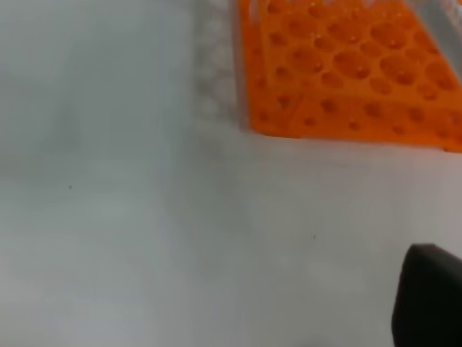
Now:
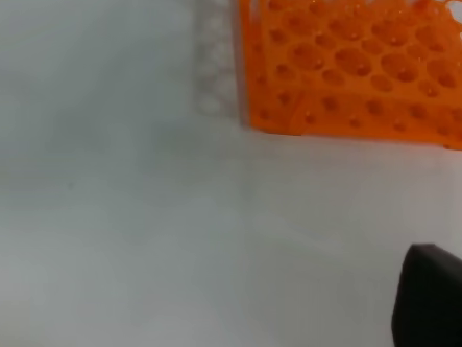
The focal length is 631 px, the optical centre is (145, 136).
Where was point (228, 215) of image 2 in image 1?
[228, 217]
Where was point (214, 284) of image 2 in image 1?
[213, 286]
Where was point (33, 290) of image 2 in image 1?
[33, 291]
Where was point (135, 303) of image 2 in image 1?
[134, 305]
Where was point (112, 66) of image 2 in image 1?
[111, 68]
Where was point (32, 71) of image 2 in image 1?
[32, 74]
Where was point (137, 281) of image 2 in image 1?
[136, 283]
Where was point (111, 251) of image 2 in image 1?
[110, 253]
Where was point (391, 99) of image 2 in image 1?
[390, 102]
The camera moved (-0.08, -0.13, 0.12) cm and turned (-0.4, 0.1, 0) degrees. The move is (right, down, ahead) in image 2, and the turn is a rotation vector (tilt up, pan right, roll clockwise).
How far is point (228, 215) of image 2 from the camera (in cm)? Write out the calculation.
In image 1: (228, 217)
Lens distortion: small
Without the rotation = (228, 217) rotated by (0.4, -0.1, 0) degrees = (227, 213)
Shift in y = 213 − 215 = -2 px, too small to triangulate
Depth ≈ 44.5 cm
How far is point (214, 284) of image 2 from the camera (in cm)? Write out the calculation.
In image 1: (213, 286)
Lens distortion: small
Without the rotation = (213, 286) rotated by (0.4, -0.1, 0) degrees = (212, 281)
Shift in y = 281 − 284 = -3 px, too small to triangulate
Depth ≈ 41.2 cm
